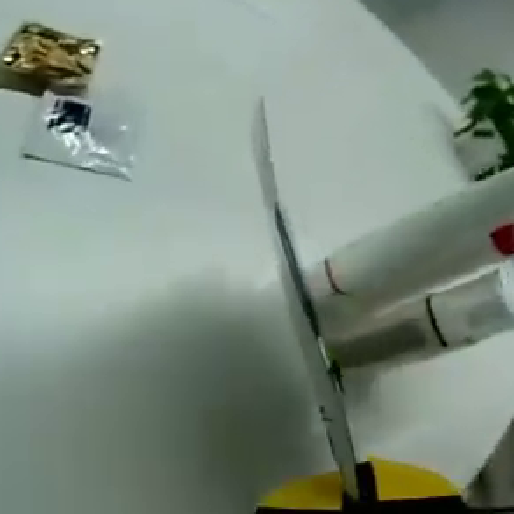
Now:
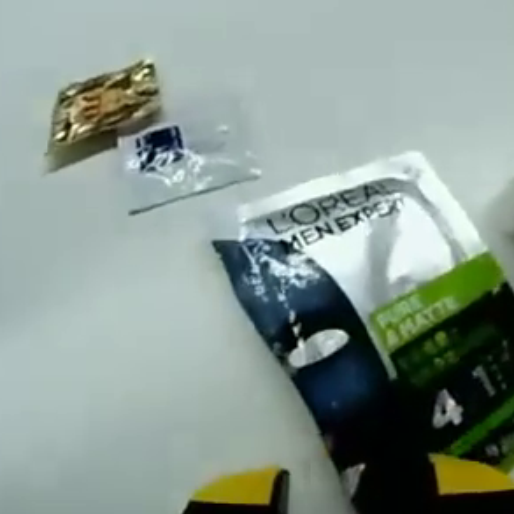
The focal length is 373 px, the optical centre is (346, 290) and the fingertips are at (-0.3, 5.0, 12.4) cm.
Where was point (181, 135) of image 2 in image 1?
[90, 116]
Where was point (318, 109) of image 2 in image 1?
[196, 151]
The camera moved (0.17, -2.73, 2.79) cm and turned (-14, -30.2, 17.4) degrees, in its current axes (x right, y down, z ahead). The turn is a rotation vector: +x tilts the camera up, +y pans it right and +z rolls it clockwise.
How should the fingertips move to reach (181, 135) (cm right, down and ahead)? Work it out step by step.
Match in image 1: (90, 116)
Lens distortion: too large to triangulate
Depth by eye ≈ 15.8 cm
Right of the camera ≈ -8.0 cm
Down from the camera ≈ -7.6 cm
From the fingertips = (right, down, depth) − fingertips = (-8.0, -7.6, 15.8) − (-0.3, 5.0, 12.4) = (-7.7, -12.6, 3.4) cm
Between the fingers? no
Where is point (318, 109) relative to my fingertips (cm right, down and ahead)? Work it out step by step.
Match in image 1: (196, 151)
Lens distortion: too large to triangulate
Depth by eye ≈ 18.3 cm
Right of the camera ≈ -1.5 cm
Down from the camera ≈ -9.7 cm
From the fingertips = (right, down, depth) − fingertips = (-1.5, -9.7, 18.3) − (-0.3, 5.0, 12.4) = (-1.2, -14.7, 5.9) cm
Between the fingers? no
